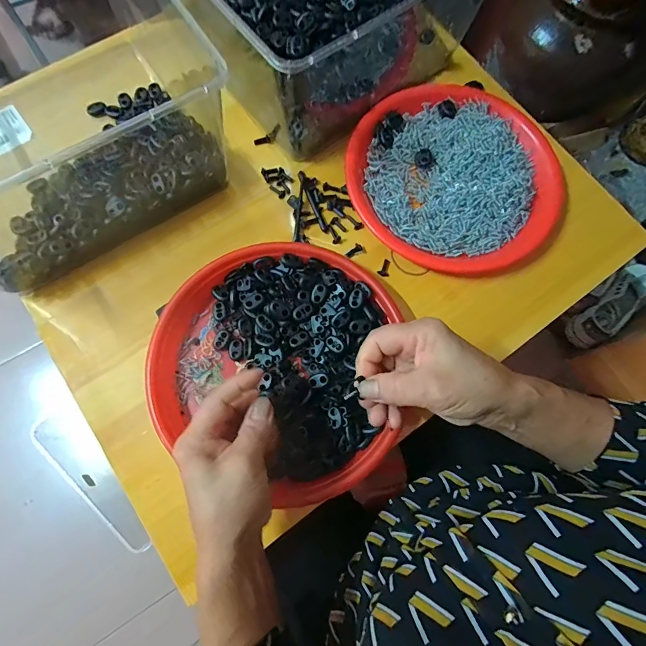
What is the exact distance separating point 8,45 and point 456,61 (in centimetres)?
143.9

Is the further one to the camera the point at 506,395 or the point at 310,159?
the point at 310,159

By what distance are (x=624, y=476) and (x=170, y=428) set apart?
0.38 m

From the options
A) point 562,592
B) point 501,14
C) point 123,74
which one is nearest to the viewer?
point 562,592

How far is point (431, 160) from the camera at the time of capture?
1.435ft

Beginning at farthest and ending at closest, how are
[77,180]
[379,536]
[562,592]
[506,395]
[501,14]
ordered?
[501,14], [77,180], [379,536], [506,395], [562,592]

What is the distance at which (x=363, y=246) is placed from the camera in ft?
1.38

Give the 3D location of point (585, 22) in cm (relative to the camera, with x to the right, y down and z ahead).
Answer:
(50.6, -57.8, 75.3)

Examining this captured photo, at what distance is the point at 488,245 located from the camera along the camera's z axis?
16.25 inches

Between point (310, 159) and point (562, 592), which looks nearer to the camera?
point (562, 592)

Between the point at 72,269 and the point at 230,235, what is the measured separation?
15.9 cm

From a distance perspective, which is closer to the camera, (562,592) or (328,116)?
(562,592)

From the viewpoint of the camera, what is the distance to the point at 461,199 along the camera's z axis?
0.42m

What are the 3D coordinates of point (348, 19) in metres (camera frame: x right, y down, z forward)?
(0.027, -0.327, 0.422)

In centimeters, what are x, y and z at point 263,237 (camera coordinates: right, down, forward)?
(-6.6, -9.4, 43.1)

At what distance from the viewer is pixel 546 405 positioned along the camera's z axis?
284 millimetres

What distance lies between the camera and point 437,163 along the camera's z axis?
437 mm

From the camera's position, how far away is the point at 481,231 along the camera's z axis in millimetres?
414

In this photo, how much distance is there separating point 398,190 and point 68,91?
1.351ft

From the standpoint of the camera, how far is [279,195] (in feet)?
1.42

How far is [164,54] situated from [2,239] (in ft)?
0.94

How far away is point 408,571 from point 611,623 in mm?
114

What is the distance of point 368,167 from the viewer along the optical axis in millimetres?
433
